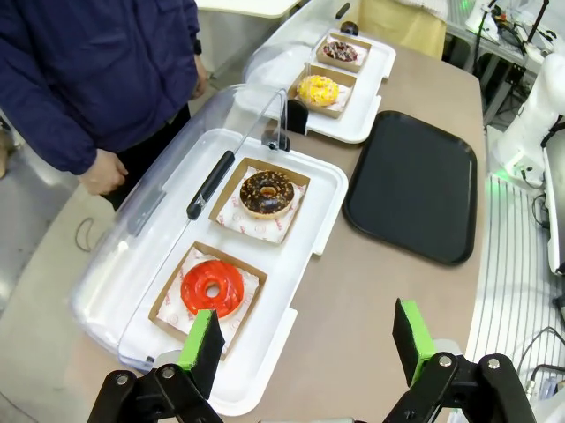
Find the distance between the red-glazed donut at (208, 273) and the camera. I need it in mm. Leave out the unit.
460
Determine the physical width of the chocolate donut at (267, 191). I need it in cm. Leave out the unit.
9.0
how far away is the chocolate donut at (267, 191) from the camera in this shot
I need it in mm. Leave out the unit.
550
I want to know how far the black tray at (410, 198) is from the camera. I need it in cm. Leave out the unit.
58.9
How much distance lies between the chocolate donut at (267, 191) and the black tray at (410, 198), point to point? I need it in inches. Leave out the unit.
10.9
